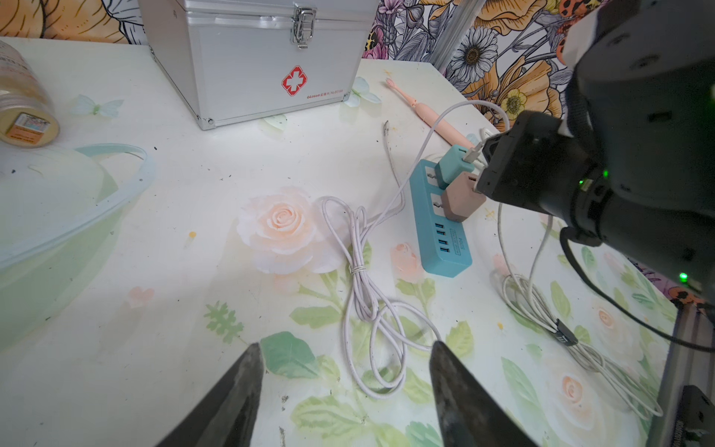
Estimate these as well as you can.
viewer distance to the point at (225, 132) (m): 0.323
viewer distance to the point at (596, 327) (m): 0.352
viewer distance to the point at (186, 141) (m): 0.296
